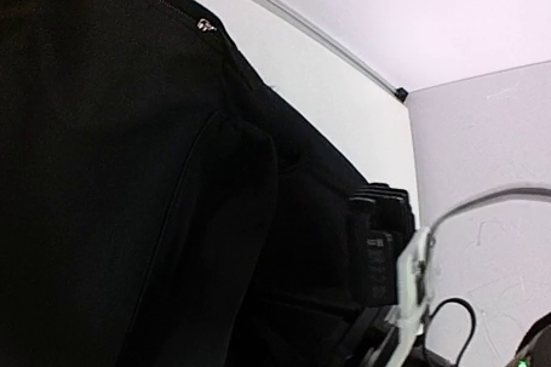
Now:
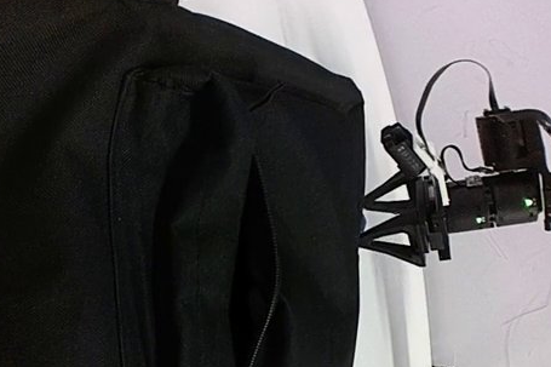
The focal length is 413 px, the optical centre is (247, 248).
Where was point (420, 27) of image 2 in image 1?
[454, 143]
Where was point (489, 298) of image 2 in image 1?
out of view
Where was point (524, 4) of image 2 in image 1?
[546, 131]
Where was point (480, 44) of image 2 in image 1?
[503, 163]
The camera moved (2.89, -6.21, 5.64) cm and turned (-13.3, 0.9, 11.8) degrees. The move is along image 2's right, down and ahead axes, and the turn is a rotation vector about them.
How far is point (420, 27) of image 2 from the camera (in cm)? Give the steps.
In image 1: (454, 143)
Lens distortion: too large to triangulate
Depth by eye ≈ 58.2 cm
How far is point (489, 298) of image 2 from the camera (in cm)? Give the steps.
In image 1: out of view, so can't triangulate
Depth by eye ≈ 62.8 cm
